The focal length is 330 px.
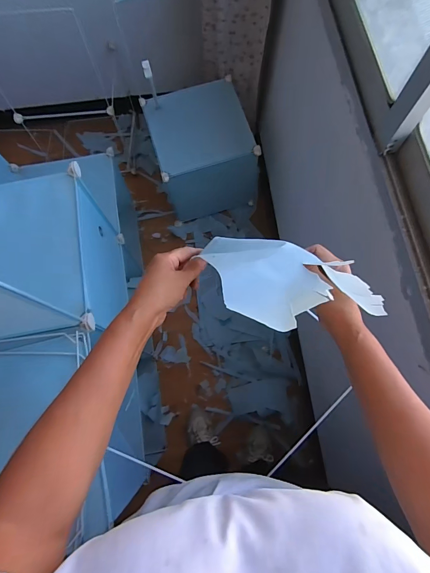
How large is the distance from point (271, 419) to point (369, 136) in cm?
99.8

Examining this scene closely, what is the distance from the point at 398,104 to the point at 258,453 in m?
1.092

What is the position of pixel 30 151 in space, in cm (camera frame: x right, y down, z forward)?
(-96.9, -70.9, 171.0)

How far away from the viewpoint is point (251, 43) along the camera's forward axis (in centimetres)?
112.9

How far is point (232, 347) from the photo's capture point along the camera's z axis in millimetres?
1341

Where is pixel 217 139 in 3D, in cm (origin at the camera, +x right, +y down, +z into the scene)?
(0.9, -54.9, 121.5)

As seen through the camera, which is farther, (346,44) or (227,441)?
(227,441)

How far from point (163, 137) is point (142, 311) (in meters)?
1.055

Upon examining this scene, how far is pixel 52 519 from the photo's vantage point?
0.854 feet

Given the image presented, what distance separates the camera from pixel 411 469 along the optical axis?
0.313 metres

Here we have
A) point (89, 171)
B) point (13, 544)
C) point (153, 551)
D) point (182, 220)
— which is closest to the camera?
point (153, 551)

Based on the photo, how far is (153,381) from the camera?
4.306ft

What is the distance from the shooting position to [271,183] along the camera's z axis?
143.0 cm

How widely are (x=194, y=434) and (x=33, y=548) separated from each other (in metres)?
0.995

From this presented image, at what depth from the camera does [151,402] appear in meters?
1.257

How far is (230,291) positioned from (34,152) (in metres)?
1.863

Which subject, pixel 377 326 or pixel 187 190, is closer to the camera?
pixel 377 326

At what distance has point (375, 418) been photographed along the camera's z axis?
0.351m

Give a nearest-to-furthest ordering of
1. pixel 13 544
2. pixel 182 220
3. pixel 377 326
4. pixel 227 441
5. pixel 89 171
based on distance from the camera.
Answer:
pixel 13 544, pixel 377 326, pixel 89 171, pixel 227 441, pixel 182 220

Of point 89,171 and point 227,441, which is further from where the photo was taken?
point 227,441

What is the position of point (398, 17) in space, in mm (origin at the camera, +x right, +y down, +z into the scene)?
(404, -593, 716)

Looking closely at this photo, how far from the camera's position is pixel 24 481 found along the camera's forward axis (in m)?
0.265

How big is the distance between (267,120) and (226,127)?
25.2 cm
